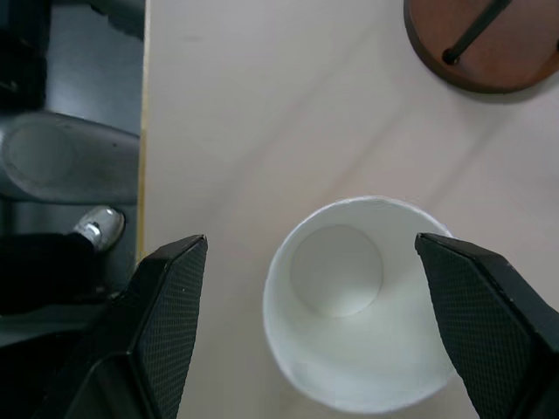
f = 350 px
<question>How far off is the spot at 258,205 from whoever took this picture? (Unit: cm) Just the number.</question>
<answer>20.6</answer>
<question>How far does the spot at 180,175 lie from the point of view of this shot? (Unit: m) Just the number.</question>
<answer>0.207</answer>
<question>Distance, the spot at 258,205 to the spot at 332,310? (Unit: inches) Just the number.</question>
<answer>3.0</answer>
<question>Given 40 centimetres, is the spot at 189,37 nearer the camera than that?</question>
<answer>Yes.</answer>
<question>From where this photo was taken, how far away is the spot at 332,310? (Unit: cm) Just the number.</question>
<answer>20.1</answer>
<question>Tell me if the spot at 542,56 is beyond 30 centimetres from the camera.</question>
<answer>No.</answer>
